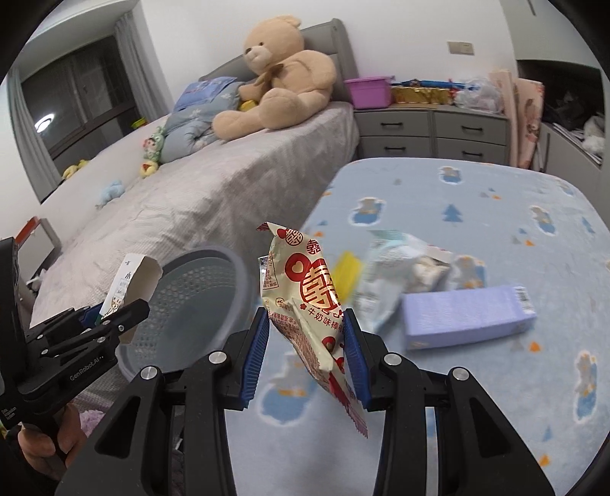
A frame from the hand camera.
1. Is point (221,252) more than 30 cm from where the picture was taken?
yes
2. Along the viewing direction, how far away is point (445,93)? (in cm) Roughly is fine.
95 cm
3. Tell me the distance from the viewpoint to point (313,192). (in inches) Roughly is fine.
37 in
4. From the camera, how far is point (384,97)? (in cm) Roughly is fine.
103 cm
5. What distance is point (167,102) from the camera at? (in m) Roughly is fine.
1.59 m
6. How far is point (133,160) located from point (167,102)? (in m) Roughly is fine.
0.73 m
